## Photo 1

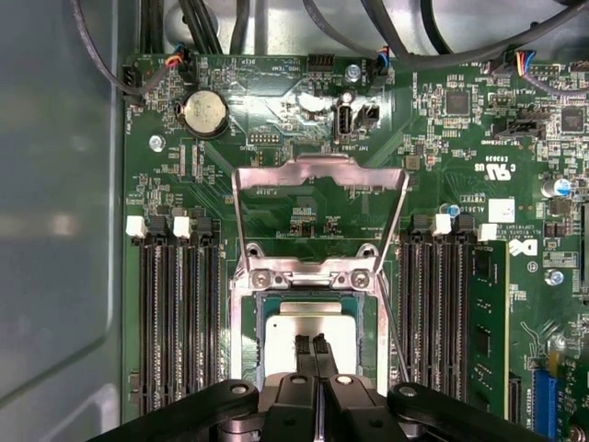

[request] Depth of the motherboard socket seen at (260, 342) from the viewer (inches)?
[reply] 6.9 inches
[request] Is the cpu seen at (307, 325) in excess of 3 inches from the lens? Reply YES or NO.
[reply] YES
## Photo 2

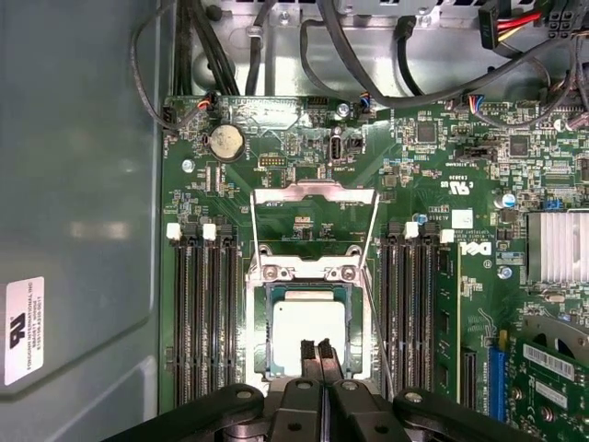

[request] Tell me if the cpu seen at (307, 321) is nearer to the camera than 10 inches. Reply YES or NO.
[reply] YES
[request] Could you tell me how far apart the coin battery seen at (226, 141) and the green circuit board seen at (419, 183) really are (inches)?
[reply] 4.8 inches
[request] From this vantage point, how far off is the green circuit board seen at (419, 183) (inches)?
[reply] 9.0 inches
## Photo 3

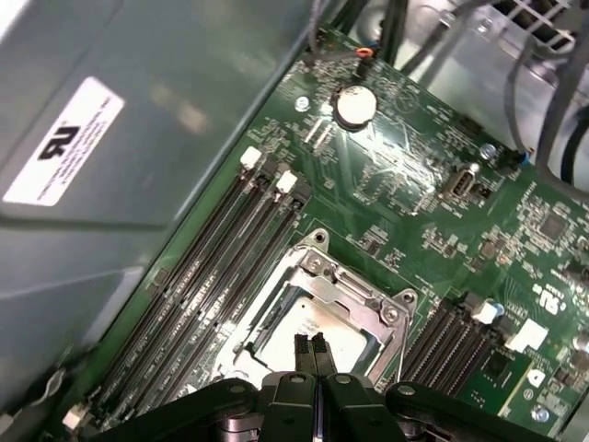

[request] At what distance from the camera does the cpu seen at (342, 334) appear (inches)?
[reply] 7.3 inches
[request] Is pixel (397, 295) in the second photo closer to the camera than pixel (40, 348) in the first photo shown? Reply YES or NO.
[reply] NO
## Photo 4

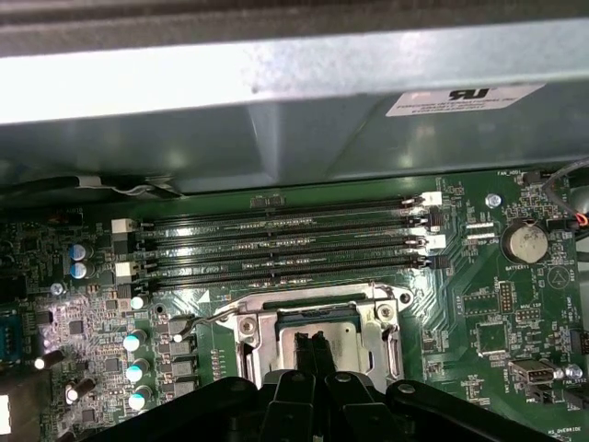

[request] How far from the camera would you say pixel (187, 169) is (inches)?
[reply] 6.1 inches
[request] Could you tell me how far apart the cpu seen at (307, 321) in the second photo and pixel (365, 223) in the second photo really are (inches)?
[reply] 2.8 inches
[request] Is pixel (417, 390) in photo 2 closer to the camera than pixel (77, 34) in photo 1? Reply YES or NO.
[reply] YES
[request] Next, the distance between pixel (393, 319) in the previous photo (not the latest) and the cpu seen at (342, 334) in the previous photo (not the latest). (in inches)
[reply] 1.1 inches
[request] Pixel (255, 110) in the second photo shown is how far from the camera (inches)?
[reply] 9.0 inches
